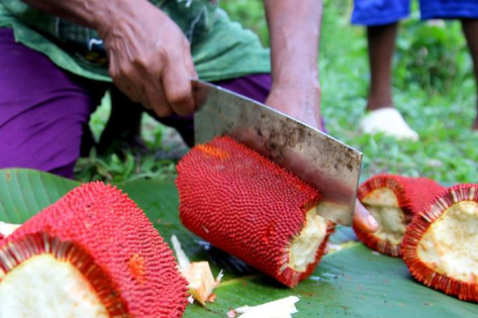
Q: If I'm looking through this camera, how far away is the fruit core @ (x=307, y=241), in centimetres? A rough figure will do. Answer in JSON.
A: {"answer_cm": 85}
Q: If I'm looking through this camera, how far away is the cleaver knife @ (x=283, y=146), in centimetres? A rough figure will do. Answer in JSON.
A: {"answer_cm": 86}
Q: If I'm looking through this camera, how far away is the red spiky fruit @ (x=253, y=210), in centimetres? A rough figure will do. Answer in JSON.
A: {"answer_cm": 83}
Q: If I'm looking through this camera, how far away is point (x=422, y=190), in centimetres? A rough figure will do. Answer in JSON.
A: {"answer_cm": 94}
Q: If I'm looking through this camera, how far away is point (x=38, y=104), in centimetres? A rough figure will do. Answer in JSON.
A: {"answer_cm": 108}
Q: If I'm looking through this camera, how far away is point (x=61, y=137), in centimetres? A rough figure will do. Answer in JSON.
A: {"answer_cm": 108}
